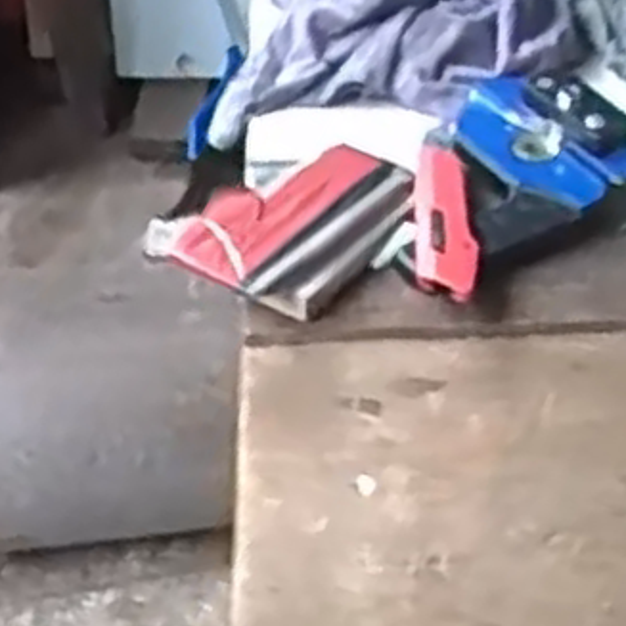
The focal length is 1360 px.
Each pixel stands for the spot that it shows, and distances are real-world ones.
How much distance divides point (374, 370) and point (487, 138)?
0.204m

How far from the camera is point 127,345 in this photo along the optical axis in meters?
1.519

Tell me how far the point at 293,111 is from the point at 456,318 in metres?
0.248

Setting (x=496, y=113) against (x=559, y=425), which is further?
(x=496, y=113)

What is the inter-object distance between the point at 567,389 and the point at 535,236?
96 millimetres

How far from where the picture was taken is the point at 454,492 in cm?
64.7

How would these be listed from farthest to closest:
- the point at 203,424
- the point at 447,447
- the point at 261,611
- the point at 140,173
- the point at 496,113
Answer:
the point at 140,173 > the point at 203,424 > the point at 496,113 > the point at 447,447 > the point at 261,611

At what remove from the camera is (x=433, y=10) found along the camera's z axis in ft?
2.952

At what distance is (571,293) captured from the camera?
742 millimetres

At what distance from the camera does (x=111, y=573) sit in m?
1.670

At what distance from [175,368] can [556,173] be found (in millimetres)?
783

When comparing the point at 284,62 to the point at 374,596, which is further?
the point at 284,62

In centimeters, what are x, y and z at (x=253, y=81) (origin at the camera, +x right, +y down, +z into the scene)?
(-4.0, -15.7, 92.4)

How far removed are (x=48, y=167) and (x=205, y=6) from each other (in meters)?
0.468

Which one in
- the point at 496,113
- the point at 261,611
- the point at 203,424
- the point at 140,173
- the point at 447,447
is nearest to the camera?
the point at 261,611

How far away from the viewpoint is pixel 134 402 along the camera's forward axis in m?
1.520

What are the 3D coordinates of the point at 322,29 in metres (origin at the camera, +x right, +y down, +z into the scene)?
(0.006, -0.185, 0.888)

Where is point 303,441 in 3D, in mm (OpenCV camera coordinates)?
(-5, 65, 687)

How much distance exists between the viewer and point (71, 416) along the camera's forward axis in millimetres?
1540

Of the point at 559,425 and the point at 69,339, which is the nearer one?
the point at 559,425

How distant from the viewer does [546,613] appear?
1.943 ft

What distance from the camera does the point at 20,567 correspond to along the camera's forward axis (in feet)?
5.445

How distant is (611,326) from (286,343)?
177 millimetres
